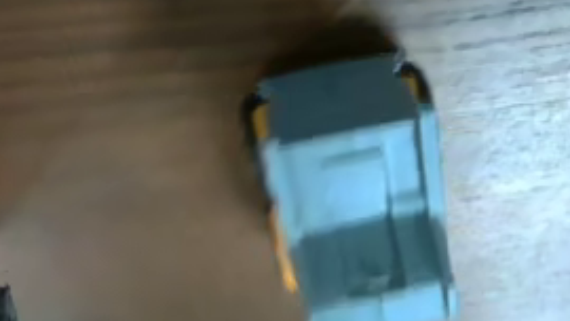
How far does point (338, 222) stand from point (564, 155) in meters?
0.125

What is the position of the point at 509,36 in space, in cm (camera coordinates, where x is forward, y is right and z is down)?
(24.0, 8.1, -4.4)

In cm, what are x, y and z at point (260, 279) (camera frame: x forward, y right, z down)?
(29.8, -1.0, 4.9)

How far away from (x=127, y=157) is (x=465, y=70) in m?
0.128

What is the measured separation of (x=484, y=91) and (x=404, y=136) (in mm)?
84

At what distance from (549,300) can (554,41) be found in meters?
0.139

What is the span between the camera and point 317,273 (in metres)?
0.199

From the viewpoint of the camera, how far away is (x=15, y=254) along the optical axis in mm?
277

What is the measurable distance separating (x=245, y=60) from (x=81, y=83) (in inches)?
2.24

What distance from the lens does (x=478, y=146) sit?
26.8 cm

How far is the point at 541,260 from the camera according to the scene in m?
0.309

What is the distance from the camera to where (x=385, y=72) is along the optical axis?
20.2cm

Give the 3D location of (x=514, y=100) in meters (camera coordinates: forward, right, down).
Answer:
(0.257, 0.087, -0.023)

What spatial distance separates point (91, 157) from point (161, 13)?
0.063m

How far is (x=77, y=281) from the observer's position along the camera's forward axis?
0.289m

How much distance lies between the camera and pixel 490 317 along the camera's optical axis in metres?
0.328

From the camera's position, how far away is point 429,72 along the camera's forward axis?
24.5 centimetres

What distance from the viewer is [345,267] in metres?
0.199
